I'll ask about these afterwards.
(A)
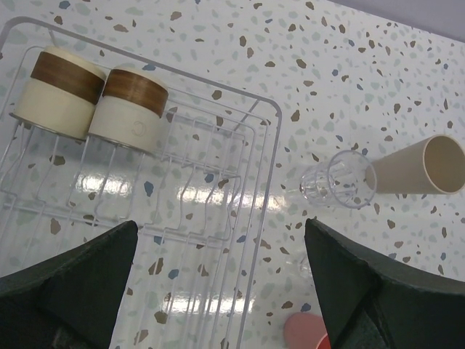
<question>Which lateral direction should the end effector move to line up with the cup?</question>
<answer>Left</answer>
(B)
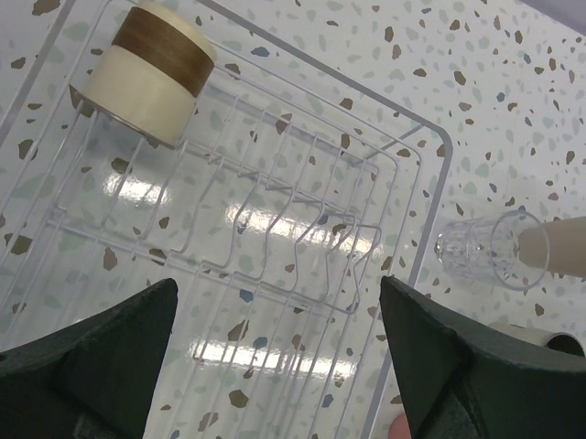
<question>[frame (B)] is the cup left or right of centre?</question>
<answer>Right</answer>
